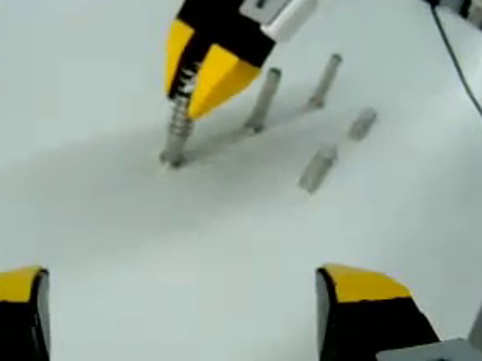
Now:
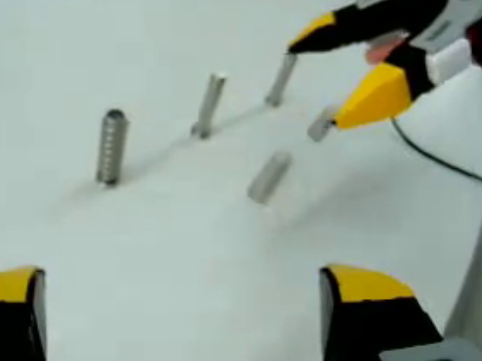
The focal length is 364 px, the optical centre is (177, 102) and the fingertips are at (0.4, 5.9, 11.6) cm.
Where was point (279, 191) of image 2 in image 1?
[325, 182]
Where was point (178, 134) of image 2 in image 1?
[234, 127]
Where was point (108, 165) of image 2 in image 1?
[172, 151]
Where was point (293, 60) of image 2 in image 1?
[335, 64]
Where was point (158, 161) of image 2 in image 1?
[214, 151]
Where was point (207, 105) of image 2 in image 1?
[262, 101]
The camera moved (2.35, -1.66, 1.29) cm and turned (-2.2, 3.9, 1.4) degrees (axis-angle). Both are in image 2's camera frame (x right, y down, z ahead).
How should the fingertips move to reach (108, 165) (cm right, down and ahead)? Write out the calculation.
In image 1: (172, 151)
Lens distortion: small
Corrected for the turn = (172, 151) rotated by (2.2, -3.9, -1.4) degrees = (148, 137)
Shift in x = 148 - 108 = 40 px
Pixels from centre = 148 - 177 = -29 px
Depth = (focal length * move right - pixels from centre * move ahead) / shift = (364 * 2.35 - (-29) * 1.29) / 40 = (855.4 - (-37.41)) / 40 = 892.81 / 40 = 22.3 cm
Right of the camera = (x - centre x) * depth / focal length = (108 - 177) * 22.3 / 364 = -4.2 cm
Down from the camera = (y - centre y) * depth / focal length = (165 - 102) * 22.3 / 364 = 3.9 cm
From the fingertips = (right, down, depth) - fingertips = (-4.2, 3.9, 22.3) - (0.4, 5.9, 11.6) = (-4.6, -2.0, 10.7) cm
Would closing now pinch that exact spot? no
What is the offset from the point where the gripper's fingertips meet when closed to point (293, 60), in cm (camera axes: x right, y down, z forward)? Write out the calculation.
In image 1: (335, 64)
Lens distortion: too large to triangulate
Estimated depth ≈ 31.6 cm
Right of the camera ≈ 10.5 cm
Down from the camera ≈ -3.8 cm
From the fingertips = (right, down, depth) - fingertips = (10.5, -3.8, 31.6) - (0.4, 5.9, 11.6) = (10.1, -9.7, 20.0) cm
Would closing now pinch that exact spot? no
